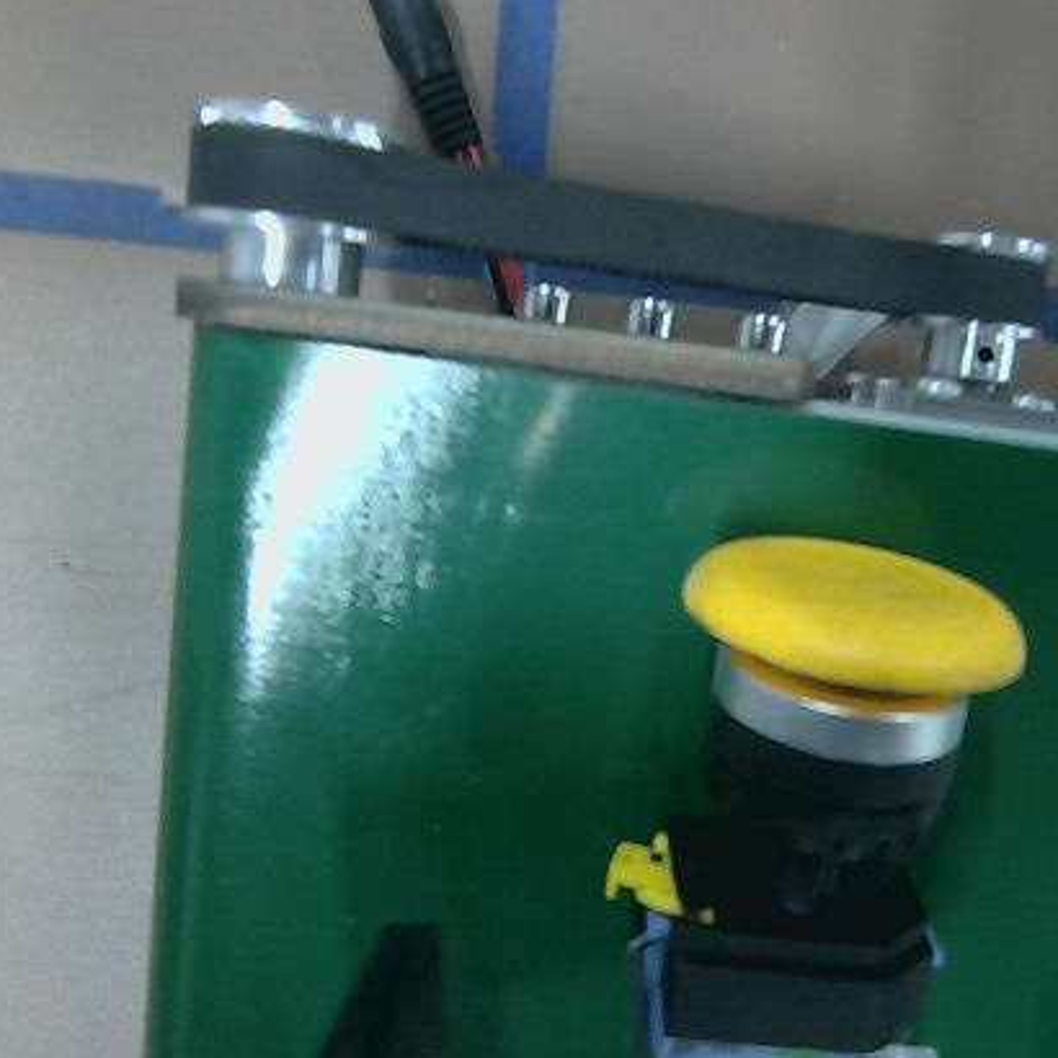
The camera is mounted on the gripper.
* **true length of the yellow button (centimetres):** 4.1
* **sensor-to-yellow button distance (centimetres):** 13.6
